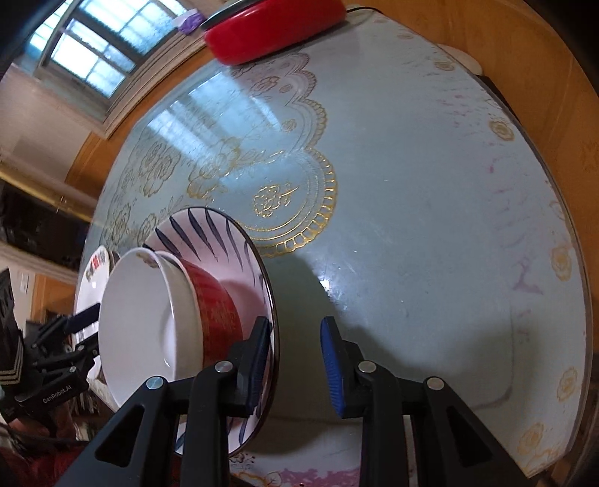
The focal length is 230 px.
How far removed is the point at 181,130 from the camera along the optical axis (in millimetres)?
354

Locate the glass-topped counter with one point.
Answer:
(430, 187)

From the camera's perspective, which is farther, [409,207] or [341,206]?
[341,206]

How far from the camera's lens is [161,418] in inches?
1.97

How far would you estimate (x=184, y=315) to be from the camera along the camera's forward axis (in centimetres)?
9.3

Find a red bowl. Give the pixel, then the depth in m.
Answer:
(219,299), 0.119 m

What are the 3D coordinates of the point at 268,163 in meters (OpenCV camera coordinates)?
(-0.025, -0.096, 0.212)

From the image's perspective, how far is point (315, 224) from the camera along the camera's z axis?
17.1 centimetres

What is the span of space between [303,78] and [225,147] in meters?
0.146

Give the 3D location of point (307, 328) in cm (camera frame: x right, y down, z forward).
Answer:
(0.9, 4.5, 15.2)

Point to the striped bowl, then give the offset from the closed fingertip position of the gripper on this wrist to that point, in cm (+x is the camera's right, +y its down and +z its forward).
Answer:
[224, 239], offset (-4.7, -5.0, 1.6)

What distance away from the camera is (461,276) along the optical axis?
4.57 inches

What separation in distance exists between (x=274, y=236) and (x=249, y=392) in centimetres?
13.4

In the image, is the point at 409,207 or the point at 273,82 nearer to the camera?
the point at 409,207

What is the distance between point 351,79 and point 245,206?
20.0 centimetres

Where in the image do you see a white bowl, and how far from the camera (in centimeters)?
(138, 318), 14.9 centimeters

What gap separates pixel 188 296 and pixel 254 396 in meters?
0.058

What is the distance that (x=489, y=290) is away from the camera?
105mm

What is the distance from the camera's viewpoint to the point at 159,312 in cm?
15.9

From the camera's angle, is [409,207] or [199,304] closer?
[199,304]

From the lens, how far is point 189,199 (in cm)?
25.7
